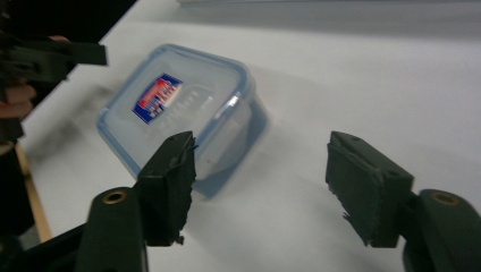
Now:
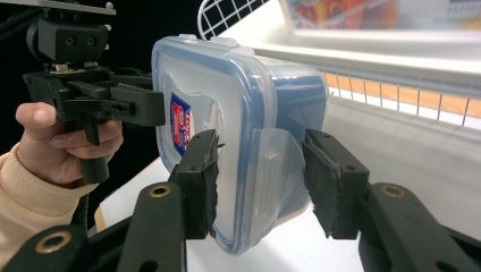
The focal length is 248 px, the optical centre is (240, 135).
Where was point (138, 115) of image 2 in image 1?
moved
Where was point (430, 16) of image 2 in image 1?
out of view
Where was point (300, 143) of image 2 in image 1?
moved
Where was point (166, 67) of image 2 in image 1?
moved
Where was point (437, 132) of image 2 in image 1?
out of view
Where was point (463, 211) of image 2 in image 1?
out of view
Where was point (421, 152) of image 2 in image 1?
out of view
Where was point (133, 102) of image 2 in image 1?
moved
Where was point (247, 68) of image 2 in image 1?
moved
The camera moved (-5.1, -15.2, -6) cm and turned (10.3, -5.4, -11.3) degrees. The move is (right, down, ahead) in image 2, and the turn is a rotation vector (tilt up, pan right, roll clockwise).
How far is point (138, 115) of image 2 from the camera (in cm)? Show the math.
Match in image 1: it moved, so can't triangulate
Depth ≈ 16.9 cm
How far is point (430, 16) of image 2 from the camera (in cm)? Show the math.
Match in image 1: out of view, so can't triangulate
Depth ≈ 14.8 cm
